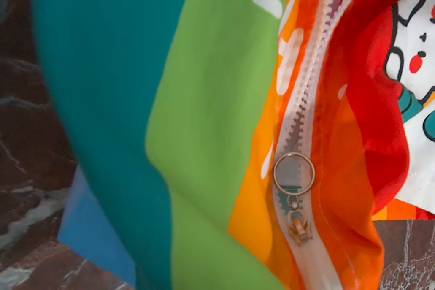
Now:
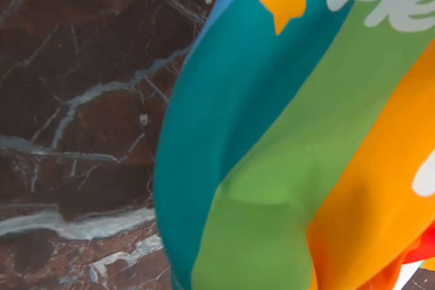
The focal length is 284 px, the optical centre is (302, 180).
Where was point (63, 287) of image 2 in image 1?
out of view
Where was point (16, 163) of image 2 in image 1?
out of view
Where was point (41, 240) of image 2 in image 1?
out of view
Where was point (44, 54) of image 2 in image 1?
out of view
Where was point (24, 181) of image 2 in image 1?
out of view
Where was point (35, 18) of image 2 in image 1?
out of view
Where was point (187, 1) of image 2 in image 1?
out of view
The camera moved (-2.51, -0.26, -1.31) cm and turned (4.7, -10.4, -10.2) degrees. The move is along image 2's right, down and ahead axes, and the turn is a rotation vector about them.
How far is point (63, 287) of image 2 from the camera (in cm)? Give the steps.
Same point in image 1: out of view, so can't triangulate
Estimated depth ≈ 13.4 cm
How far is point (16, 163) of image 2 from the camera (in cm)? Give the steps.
Same point in image 1: out of view, so can't triangulate
Estimated depth ≈ 11.8 cm
